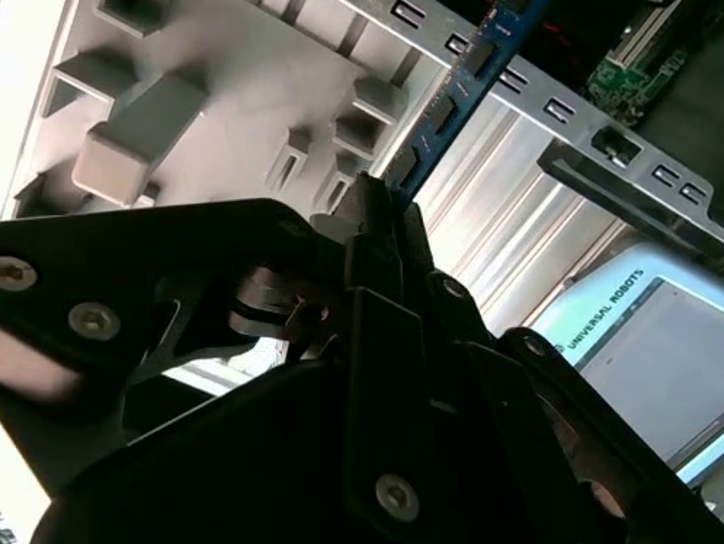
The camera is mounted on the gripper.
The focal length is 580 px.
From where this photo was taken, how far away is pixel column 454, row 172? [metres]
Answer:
0.404 metres.
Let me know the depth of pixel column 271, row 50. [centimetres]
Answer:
35.2 centimetres.
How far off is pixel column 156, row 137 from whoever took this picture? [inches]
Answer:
10.6 inches.
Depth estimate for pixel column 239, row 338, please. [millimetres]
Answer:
112 millimetres.
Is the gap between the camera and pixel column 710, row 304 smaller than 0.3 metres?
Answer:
No.
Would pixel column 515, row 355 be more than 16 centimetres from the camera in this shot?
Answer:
No.
